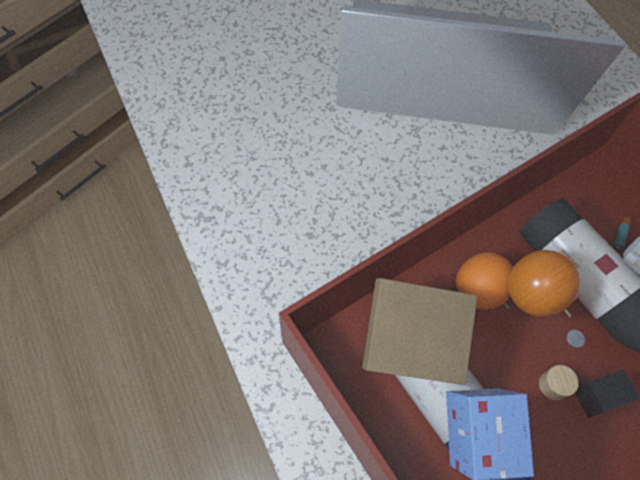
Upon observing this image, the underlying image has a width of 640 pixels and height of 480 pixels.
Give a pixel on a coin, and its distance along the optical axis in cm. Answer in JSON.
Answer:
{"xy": [575, 338], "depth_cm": 76.5}

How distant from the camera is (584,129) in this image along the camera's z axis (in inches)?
30.49

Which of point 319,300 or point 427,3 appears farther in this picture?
point 427,3

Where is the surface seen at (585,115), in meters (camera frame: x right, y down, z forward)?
(0.432, -0.203, 0.937)

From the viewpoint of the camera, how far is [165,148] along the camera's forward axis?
88.9cm

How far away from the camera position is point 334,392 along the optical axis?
0.613 meters

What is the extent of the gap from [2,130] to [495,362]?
1.525m

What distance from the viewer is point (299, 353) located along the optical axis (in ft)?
2.196

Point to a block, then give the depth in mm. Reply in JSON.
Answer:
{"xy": [606, 393], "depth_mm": 690}

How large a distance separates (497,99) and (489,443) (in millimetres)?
505

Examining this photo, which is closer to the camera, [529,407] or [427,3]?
[529,407]

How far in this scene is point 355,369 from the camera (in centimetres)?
74.2

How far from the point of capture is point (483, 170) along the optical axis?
0.885m

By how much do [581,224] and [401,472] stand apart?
39.4cm

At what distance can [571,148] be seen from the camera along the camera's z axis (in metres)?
0.803

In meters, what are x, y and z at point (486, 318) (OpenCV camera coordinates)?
(0.225, 0.106, 0.776)

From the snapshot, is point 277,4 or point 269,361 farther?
point 277,4

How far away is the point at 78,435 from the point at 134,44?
3.143 feet

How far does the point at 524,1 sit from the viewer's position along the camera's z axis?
1.050 meters
